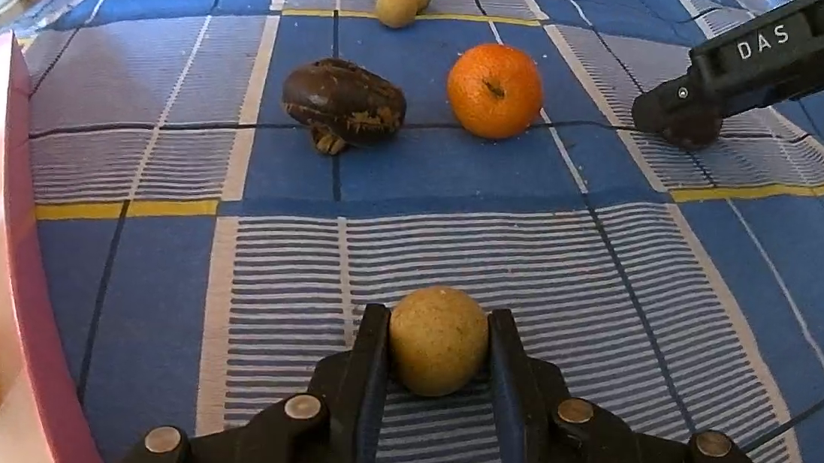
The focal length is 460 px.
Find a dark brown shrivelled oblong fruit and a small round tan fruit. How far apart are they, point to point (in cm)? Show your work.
Dark brown shrivelled oblong fruit: at (344, 105), depth ≈ 15.4 cm
Small round tan fruit: at (438, 339), depth ≈ 10.4 cm
Gap in the image plane ≈ 7.2 cm
Depth gap = 15.4 - 10.4 = 5.0 cm
Distance = √(gap in the image plane² + depth gap²) = √(7.2² + 5.0²) = 8.8 cm
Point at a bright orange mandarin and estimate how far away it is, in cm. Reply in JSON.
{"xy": [494, 90], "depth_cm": 17.3}
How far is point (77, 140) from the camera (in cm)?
15.5
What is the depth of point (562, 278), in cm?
14.7
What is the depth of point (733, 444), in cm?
6.2
